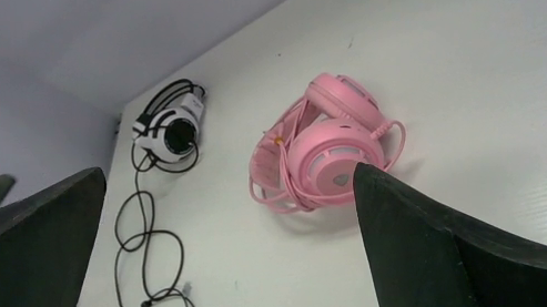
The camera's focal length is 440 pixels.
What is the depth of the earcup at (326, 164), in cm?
47.7
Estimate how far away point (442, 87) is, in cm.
51.4
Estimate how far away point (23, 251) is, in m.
0.096
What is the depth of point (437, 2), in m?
0.574
